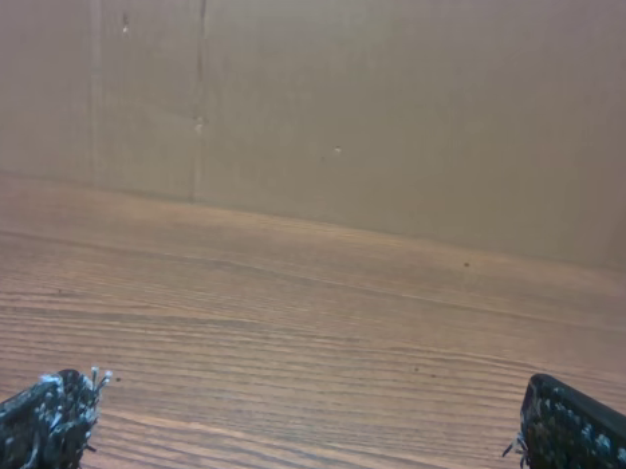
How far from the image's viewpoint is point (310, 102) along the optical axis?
0.573m

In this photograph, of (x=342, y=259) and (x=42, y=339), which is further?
(x=342, y=259)

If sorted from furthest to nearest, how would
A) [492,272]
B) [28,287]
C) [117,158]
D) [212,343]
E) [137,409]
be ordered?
[117,158], [492,272], [28,287], [212,343], [137,409]

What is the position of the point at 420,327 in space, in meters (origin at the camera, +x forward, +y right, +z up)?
(0.436, 0.108, -0.093)

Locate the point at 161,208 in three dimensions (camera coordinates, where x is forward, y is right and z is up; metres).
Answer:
(0.595, -0.207, 0.036)

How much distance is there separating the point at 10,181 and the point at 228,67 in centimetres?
34.8

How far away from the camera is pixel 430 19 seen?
0.527 metres

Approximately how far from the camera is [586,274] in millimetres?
609

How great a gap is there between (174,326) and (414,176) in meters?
0.380

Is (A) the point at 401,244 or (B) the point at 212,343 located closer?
(B) the point at 212,343

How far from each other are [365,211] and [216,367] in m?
0.349

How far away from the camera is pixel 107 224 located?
53.2 centimetres

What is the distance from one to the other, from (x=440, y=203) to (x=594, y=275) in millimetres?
239

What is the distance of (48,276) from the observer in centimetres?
41.9

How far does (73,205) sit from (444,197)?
501 millimetres

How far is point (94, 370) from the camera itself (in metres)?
0.325

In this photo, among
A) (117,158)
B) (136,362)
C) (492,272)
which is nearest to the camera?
(136,362)

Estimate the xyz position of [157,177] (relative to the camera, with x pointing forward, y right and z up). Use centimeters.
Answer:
(62.2, -22.2, 8.2)

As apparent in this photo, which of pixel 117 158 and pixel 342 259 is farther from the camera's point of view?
pixel 117 158

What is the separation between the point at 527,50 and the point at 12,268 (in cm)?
62.8

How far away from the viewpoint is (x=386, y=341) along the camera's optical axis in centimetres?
40.8

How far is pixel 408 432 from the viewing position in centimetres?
31.6

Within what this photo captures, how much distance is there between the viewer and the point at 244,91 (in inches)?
22.46
